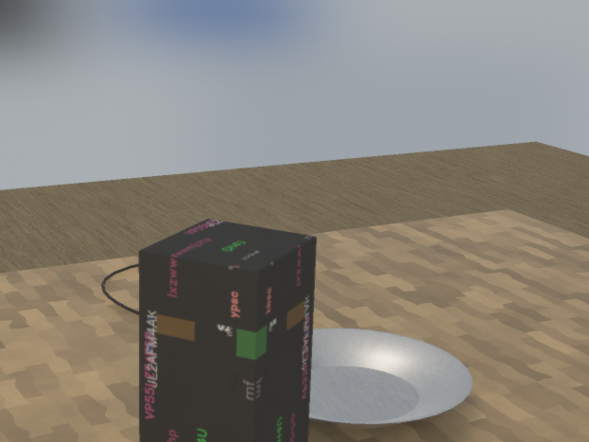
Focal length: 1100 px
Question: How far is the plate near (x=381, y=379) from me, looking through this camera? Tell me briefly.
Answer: The plate near (x=381, y=379) lies at roughly 38.7 inches from the camera.

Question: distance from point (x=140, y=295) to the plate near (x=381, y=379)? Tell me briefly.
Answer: The segment joining point (x=140, y=295) and the plate near (x=381, y=379) has a length of 17.0 inches.

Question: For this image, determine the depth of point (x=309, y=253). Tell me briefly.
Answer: In camera coordinates, point (x=309, y=253) has a depth of 24.5 inches.

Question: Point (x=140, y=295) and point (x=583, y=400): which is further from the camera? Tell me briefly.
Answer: Comparing how far point (x=140, y=295) and point (x=583, y=400) are from the camera, the farther is point (x=583, y=400).

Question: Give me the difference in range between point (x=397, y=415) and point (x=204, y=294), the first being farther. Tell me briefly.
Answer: Subtracting the depth of point (x=204, y=294) from that of point (x=397, y=415) gives 13.2 inches.

